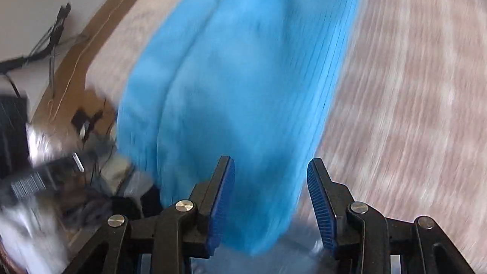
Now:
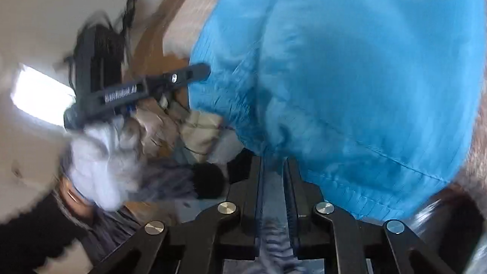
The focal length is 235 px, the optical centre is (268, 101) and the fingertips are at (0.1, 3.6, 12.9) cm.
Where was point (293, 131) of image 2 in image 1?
[181, 181]
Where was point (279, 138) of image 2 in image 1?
[171, 184]
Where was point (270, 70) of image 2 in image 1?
[166, 132]
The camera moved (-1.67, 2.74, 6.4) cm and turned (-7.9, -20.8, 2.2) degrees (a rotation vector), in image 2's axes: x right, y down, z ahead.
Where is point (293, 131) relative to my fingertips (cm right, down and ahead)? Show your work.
Match in image 1: (181, 181)
Lens distortion: too large to triangulate
Estimated depth ≈ 14.0 cm
Right of the camera = (x - centre x) · depth / focal length = (293 - 268) · 14.0 / 235 = 1.5 cm
Down from the camera = (y - centre y) · depth / focal length = (131 - 101) · 14.0 / 235 = 1.8 cm
Offset = (right, down, depth) - fingertips = (1.5, 1.8, 14.0) - (0.1, 3.6, 12.9) = (1.4, -1.8, 1.1) cm
Between the fingers? no
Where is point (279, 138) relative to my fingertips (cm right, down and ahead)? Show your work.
Match in image 1: (171, 184)
Lens distortion: too large to triangulate
Estimated depth ≈ 14.6 cm
Right of the camera = (x - centre x) · depth / focal length = (279 - 268) · 14.6 / 235 = 0.7 cm
Down from the camera = (y - centre y) · depth / focal length = (138 - 101) · 14.6 / 235 = 2.3 cm
Offset = (right, down, depth) - fingertips = (0.7, 2.3, 14.6) - (0.1, 3.6, 12.9) = (0.6, -1.3, 1.7) cm
Between the fingers? no
